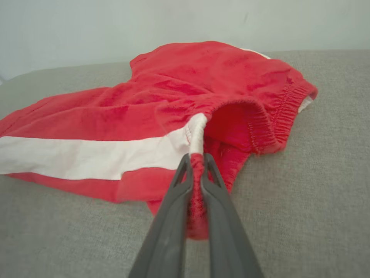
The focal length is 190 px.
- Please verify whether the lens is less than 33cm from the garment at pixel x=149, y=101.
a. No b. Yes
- b.
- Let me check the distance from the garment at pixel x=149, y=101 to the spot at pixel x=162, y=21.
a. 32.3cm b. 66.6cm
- a.
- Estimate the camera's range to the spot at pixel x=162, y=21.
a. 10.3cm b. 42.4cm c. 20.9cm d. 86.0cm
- b.
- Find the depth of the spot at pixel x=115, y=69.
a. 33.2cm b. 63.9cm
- a.
